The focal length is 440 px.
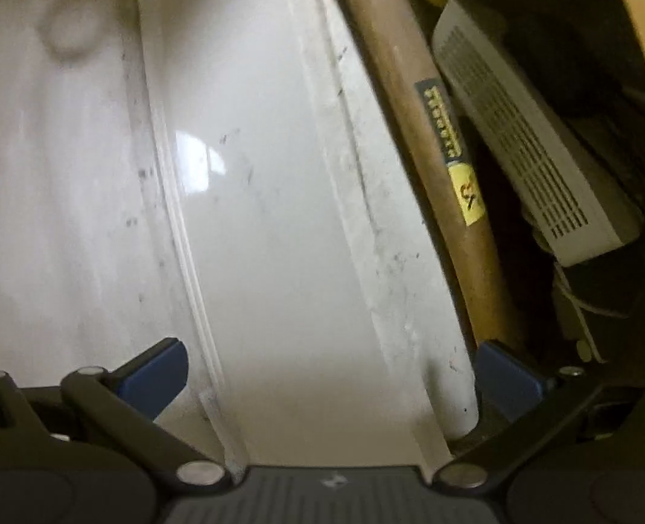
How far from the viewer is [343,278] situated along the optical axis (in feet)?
0.567

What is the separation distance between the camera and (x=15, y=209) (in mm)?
241

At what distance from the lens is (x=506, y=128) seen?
0.638 feet

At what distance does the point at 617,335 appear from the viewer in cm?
20.5

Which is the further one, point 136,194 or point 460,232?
point 136,194

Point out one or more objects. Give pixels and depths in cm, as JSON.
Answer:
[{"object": "wooden hammer handle", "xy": [394, 28], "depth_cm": 16.7}, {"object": "glossy white floor", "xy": [31, 190], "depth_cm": 24.9}, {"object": "white vented box", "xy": [521, 148], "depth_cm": 19.0}, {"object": "drawer", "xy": [586, 305], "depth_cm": 19.7}]

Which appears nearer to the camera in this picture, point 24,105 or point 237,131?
point 237,131

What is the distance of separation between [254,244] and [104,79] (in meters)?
0.196

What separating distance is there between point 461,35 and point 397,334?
15.1 cm

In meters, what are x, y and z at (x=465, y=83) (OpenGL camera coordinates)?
(0.073, 0.090, -0.208)

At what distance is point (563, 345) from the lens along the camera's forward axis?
23.2 centimetres

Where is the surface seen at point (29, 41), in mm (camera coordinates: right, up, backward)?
(-215, 156, -246)

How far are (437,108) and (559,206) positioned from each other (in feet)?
0.231

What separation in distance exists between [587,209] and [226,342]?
20.6 cm

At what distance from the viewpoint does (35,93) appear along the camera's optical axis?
251 mm

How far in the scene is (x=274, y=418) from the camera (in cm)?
23.5

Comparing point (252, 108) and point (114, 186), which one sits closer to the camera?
point (252, 108)

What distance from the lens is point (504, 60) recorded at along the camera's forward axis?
184 millimetres
